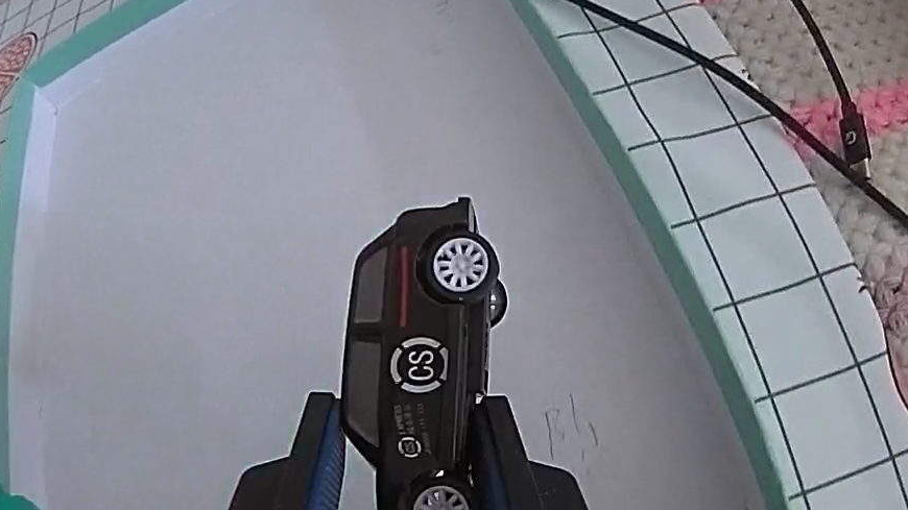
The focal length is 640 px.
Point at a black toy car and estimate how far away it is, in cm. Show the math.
Location: (426, 301)
Opposite edges: (342, 380), (480, 397)
Size in the image = sqrt((480 - 342)^2 + (397 - 380)^2) = 139 px
True size ≈ 2.5 cm
Depth = focal length * true size / size in the image = 640 * 2.5 / 139 = 11.5 cm
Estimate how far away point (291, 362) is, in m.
0.197
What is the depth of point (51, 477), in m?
0.204
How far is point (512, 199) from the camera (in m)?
0.199
